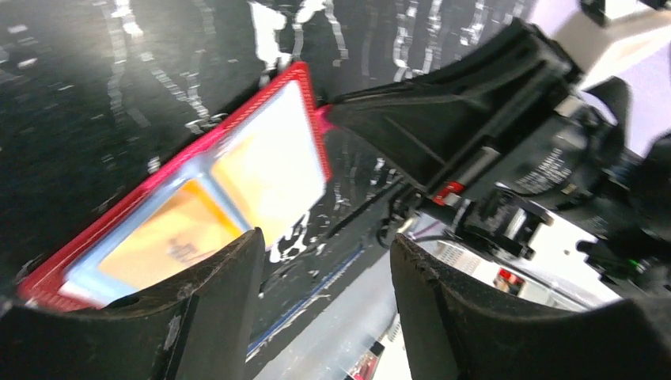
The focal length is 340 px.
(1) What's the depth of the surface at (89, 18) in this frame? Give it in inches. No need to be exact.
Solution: 4
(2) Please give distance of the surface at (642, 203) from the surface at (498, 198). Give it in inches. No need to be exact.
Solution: 9
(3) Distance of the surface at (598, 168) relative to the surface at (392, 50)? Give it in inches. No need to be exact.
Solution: 6
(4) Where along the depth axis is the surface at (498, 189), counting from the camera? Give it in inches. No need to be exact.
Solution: 16
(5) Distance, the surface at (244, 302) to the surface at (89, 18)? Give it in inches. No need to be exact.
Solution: 4
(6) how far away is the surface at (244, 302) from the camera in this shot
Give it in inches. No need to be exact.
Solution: 5
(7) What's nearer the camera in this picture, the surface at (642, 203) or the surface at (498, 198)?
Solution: surface at (642, 203)
